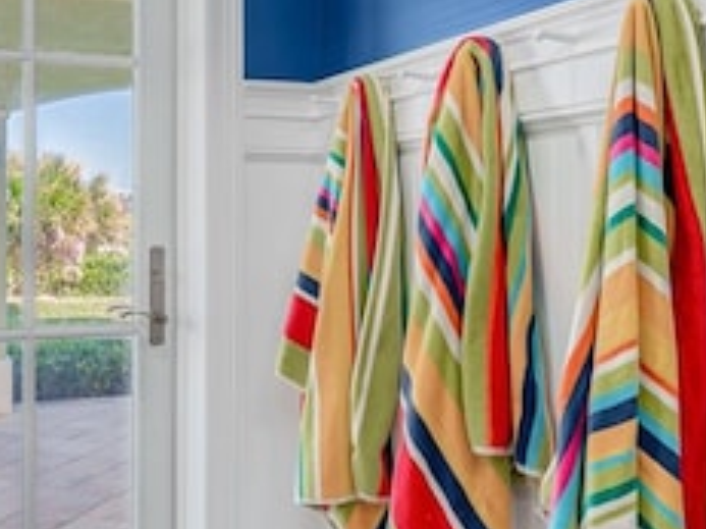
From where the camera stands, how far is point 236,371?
2.00 m

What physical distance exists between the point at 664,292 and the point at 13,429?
1.47 meters

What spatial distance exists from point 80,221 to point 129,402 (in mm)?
462

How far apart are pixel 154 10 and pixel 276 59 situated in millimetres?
331

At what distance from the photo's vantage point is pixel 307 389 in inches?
70.7

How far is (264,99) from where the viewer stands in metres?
2.03

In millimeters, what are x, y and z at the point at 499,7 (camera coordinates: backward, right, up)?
(-1563, 243, 454)

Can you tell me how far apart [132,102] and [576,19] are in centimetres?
110

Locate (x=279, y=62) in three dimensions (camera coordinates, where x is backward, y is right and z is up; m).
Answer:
(-2.06, -0.19, 0.49)

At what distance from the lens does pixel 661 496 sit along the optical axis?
3.67ft

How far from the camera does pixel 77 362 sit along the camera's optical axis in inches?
78.8

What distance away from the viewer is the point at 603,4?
1336 millimetres

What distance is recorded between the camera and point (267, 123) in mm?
2035

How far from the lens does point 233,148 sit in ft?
6.50

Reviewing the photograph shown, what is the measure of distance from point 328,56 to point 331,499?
1.04 meters

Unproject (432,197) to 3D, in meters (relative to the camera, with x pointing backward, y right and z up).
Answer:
(-1.48, 0.12, 0.12)

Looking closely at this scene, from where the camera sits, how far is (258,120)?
202cm

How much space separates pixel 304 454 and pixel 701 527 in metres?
0.80
